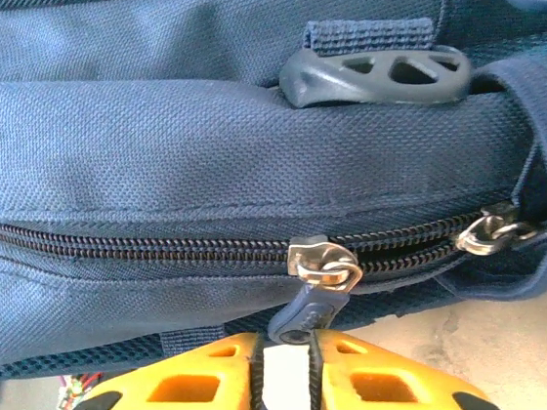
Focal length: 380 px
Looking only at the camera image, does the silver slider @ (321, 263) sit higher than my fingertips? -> Yes.
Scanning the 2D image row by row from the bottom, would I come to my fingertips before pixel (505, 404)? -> No.
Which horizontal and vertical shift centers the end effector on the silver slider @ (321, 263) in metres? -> 0.007 meters right, 0.022 meters up.
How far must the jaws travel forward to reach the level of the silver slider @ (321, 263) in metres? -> Roughly 0.007 meters.
